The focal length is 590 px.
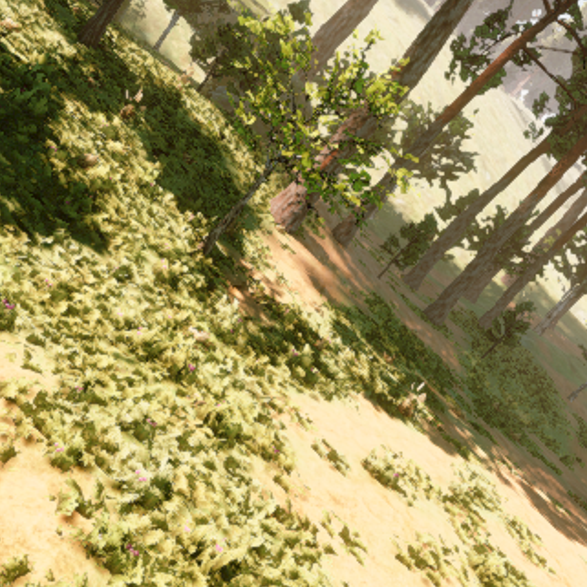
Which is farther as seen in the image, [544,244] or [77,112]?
[544,244]

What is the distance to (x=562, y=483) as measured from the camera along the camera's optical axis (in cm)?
2276

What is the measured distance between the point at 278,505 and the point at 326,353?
6.78 meters

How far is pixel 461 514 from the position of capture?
11392mm

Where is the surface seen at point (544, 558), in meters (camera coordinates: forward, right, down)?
(12.22, 4.92, 5.25)

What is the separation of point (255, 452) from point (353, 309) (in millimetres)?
10873

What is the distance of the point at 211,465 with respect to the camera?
724 centimetres

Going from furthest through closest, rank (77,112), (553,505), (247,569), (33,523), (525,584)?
(553,505), (77,112), (525,584), (247,569), (33,523)

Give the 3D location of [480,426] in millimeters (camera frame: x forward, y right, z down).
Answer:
(19425, 5899, 4247)

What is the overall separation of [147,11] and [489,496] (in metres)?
35.8

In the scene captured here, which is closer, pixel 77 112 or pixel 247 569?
pixel 247 569

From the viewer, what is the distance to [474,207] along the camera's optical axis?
32.8 metres

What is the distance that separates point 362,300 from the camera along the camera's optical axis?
20.8 metres

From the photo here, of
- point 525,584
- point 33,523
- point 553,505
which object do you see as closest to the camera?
point 33,523

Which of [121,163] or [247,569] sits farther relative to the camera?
[121,163]

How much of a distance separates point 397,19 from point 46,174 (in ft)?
255

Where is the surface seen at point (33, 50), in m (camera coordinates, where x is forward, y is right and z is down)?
(12.90, -6.01, -5.62)

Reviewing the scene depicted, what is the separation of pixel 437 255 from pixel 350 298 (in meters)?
15.5

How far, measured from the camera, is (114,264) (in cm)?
973

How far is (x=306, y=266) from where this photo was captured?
703 inches

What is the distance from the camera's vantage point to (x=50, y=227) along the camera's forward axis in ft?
30.6

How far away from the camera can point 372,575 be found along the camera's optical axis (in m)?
7.66

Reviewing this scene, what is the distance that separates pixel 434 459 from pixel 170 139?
10.2m
